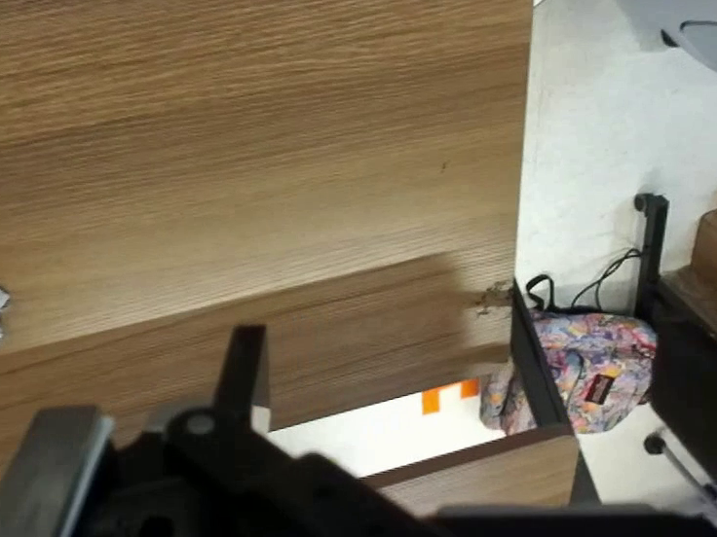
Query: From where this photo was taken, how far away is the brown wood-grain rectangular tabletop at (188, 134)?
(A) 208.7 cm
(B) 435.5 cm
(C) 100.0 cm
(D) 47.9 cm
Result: D
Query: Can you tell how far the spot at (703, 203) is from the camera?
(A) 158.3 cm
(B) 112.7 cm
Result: A
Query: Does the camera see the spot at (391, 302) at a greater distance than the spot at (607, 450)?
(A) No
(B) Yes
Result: A
